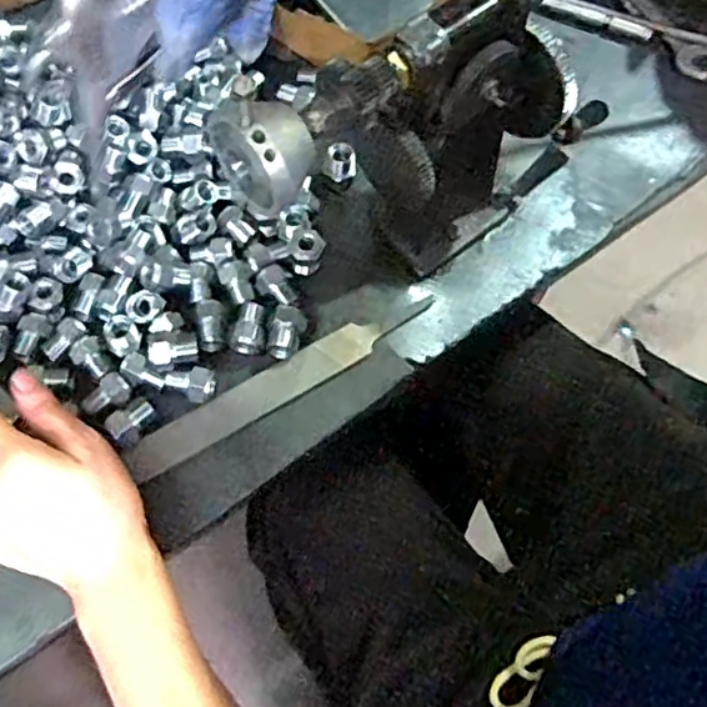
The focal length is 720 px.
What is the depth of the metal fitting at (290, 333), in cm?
44.7
